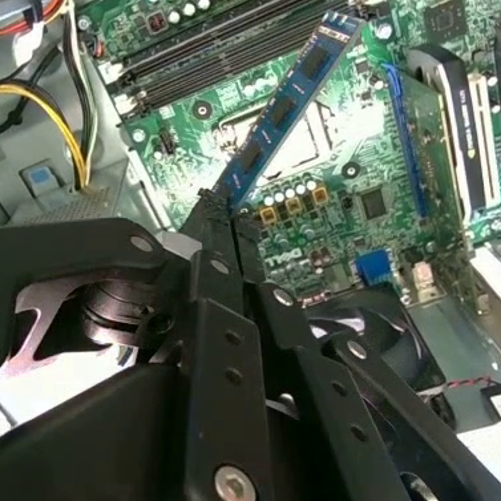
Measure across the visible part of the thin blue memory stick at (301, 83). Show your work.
Physical size ≈ 6.6 cm
Opposite edges: (223, 195), (348, 16)
Size in pixels = √((348 - 223)² + (195 - 16)²) = 218 px
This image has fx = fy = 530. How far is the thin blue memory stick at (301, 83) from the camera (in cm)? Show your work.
Depth = focal length · physical size / size in pixels = 530 · 6.6 / 218 = 16.0 cm
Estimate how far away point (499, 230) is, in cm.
36.6
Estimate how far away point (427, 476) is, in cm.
9.4
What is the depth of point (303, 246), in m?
0.376
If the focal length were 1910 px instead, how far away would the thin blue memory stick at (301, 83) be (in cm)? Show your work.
Depth = focal length · physical size / size in pixels = 1910 · 6.6 / 218 = 57.8 cm
